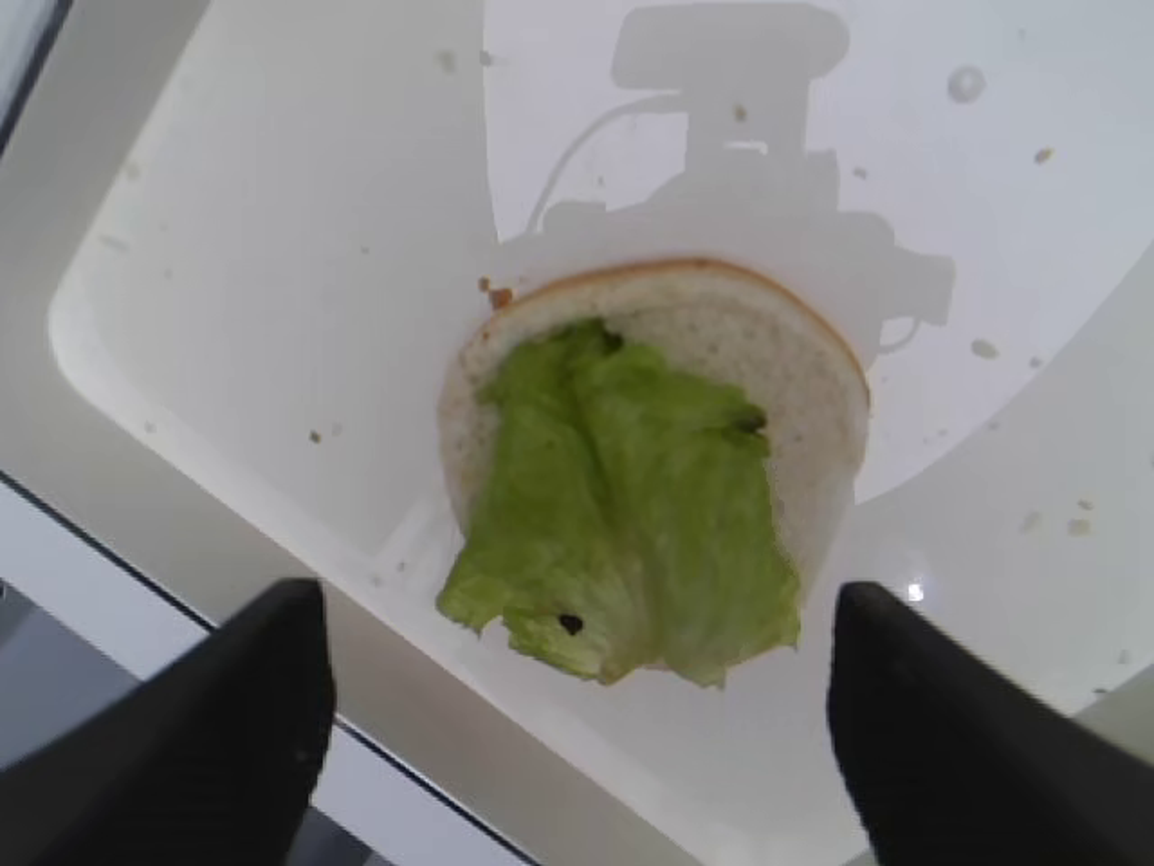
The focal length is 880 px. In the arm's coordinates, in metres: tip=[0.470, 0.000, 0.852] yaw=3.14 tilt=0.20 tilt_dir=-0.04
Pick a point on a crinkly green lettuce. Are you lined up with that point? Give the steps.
Crinkly green lettuce: at (624, 504)
Where the gripper would land: (631, 494)
Offset right in the image ~ -0.001 m
Offset up in the image ~ -0.003 m
Image right, in the arm's axes = (cos(yaw), sin(yaw)) = (cos(3.14), sin(3.14)) = (-1.000, 0.002)
Image up, in the arm's axes = (-sin(yaw), cos(yaw)) = (-0.002, -1.000)
Move = offset right * image right + offset up * image up = -0.001 * (-1.000, 0.002) + (-0.003) * (-0.002, -1.000) = (0.001, 0.003) m
Goal = tip + move = (0.470, 0.000) + (0.001, 0.003) = (0.471, 0.003) m
Distance to move = sqrt(0.001**2 + 0.003**2) = 0.003 m
Lined up (within 0.02 m)? 0.003 < 0.02, so yes
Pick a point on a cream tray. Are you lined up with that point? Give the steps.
Cream tray: at (273, 269)
Where the gripper would land: (631, 494)
Offset right in the image ~ -0.081 m
Offset up in the image ~ 0.033 m
Image right, in the arm's axes = (cos(yaw), sin(yaw)) = (cos(3.14), sin(3.14)) = (-1.000, 0.002)
Image up, in the arm's axes = (-sin(yaw), cos(yaw)) = (-0.002, -1.000)
Move = offset right * image right + offset up * image up = -0.081 * (-1.000, 0.002) + 0.033 * (-0.002, -1.000) = (0.081, -0.033) m
Goal = tip + move = (0.470, 0.000) + (0.081, -0.033) = (0.551, -0.033) m
Distance to move = sqrt(0.081**2 + (-0.033)**2) = 0.087 m
Lined up (within 0.02 m)? 0.087 >= 0.02, so no
